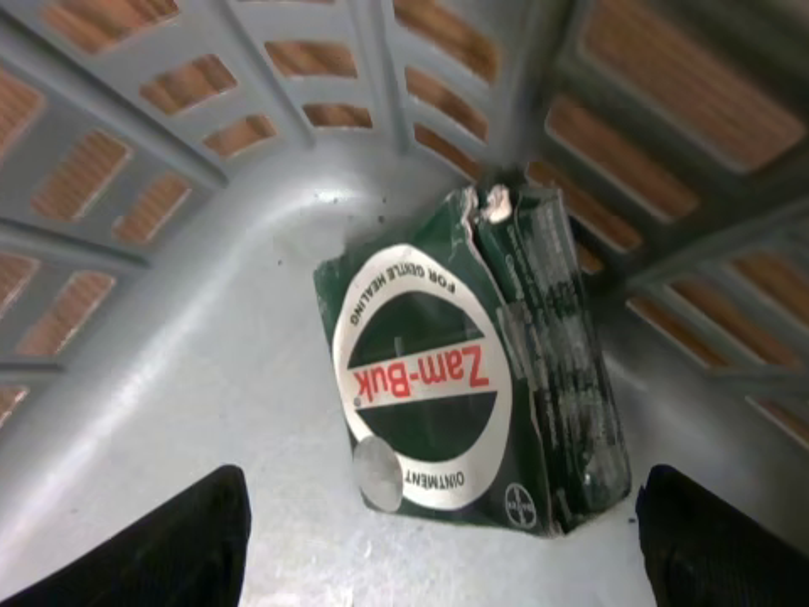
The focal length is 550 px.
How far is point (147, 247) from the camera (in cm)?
14.0
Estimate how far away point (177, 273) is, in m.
0.15
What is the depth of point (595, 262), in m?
0.12
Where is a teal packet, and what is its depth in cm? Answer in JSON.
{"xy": [477, 405], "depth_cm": 10.1}
